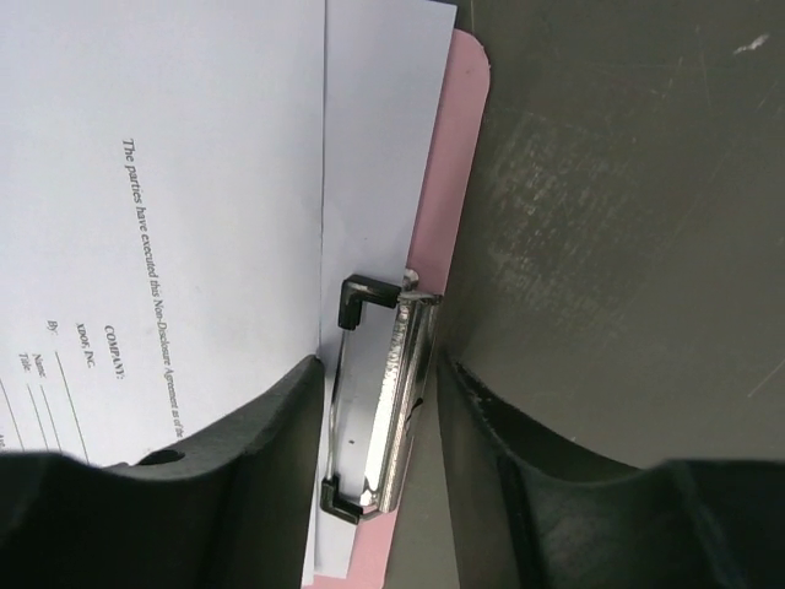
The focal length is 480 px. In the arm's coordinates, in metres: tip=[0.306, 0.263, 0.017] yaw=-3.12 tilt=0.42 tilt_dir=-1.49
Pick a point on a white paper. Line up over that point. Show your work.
White paper: pixel (388, 48)
Where the gripper would land: (380, 363)
Error right in the image: about 0.002 m
Error up in the image: about 0.087 m
Image right, in the arm's axes = (cos(yaw), sin(yaw)) = (cos(-3.12), sin(-3.12)) = (-1.000, -0.022)
Image up, in the arm's axes = (-sin(yaw), cos(yaw)) = (0.022, -1.000)
Move = error right * image right + error up * image up = 0.002 * (-1.000, -0.022) + 0.087 * (0.022, -1.000) = (0.000, -0.087) m
Goal = tip + move = (0.306, 0.263) + (0.000, -0.087) = (0.306, 0.176) m
Distance to move = sqrt(0.000^2 + (-0.087)^2) = 0.087 m
Lined up before the move (within 0.02 m)? 0.087 >= 0.02, so no
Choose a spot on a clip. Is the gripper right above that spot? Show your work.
Clip: pixel (415, 307)
Where the gripper would land: (380, 363)
Error right in the image: about 0.009 m
Error up in the image: about 0.021 m
Image right, in the arm's axes = (cos(yaw), sin(yaw)) = (cos(-3.12), sin(-3.12)) = (-1.000, -0.022)
Image up, in the arm's axes = (-sin(yaw), cos(yaw)) = (0.022, -1.000)
Move = error right * image right + error up * image up = 0.009 * (-1.000, -0.022) + 0.021 * (0.022, -1.000) = (-0.009, -0.021) m
Goal = tip + move = (0.306, 0.263) + (-0.009, -0.021) = (0.297, 0.242) m
Distance to move = sqrt((-0.009)^2 + (-0.021)^2) = 0.023 m
Lined up (within 0.02 m)? 0.023 >= 0.02, so no
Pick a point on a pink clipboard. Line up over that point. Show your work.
Pink clipboard: pixel (467, 74)
Where the gripper would land: (380, 363)
Error right in the image: about 0.020 m
Error up in the image: about 0.083 m
Image right, in the arm's axes = (cos(yaw), sin(yaw)) = (cos(-3.12), sin(-3.12)) = (-1.000, -0.022)
Image up, in the arm's axes = (-sin(yaw), cos(yaw)) = (0.022, -1.000)
Move = error right * image right + error up * image up = 0.020 * (-1.000, -0.022) + 0.083 * (0.022, -1.000) = (-0.018, -0.083) m
Goal = tip + move = (0.306, 0.263) + (-0.018, -0.083) = (0.288, 0.180) m
Distance to move = sqrt((-0.018)^2 + (-0.083)^2) = 0.085 m
Lined up before the move (within 0.02 m)? 0.085 >= 0.02, so no
